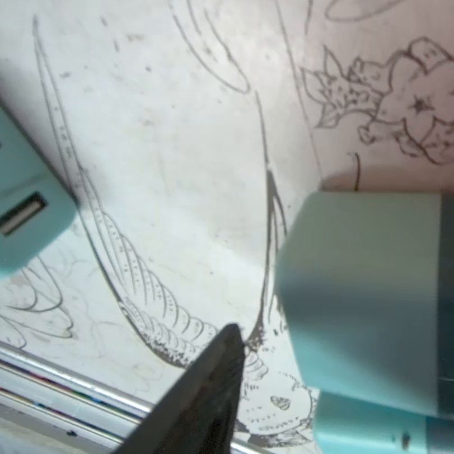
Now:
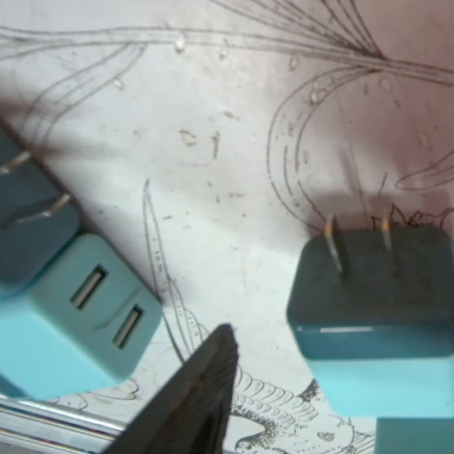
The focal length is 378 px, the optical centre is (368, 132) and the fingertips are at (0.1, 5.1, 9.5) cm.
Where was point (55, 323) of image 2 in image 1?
out of view
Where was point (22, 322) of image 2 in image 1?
out of view
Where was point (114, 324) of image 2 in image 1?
out of view
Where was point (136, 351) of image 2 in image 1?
[30, 245]
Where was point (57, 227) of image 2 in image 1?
out of view
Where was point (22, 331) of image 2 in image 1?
out of view
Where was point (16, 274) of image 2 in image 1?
out of view
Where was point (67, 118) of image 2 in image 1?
out of view
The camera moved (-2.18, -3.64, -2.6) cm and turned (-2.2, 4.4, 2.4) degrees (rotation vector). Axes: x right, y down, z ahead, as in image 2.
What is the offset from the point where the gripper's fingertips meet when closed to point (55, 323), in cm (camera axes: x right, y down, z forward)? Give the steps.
Same point in image 1: out of view, so can't triangulate
Depth ~ 9.9 cm
Right of the camera ~ -8.2 cm
Down from the camera ~ 4.7 cm
From the fingertips = (right, down, depth) - fingertips = (-8.2, 4.7, 9.9) - (0.1, 5.1, 9.5) = (-8.3, -0.4, 0.4) cm
If I closed now, would that point be between the fingertips? no
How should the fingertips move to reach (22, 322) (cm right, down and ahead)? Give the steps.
Same point in image 1: out of view, so can't triangulate
Depth ~ 9.7 cm
Right of the camera ~ -9.0 cm
Down from the camera ~ 4.6 cm
From the fingertips = (right, down, depth) - fingertips = (-9.0, 4.6, 9.7) - (0.1, 5.1, 9.5) = (-9.1, -0.5, 0.2) cm
If I closed now, would that point be between the fingertips? no
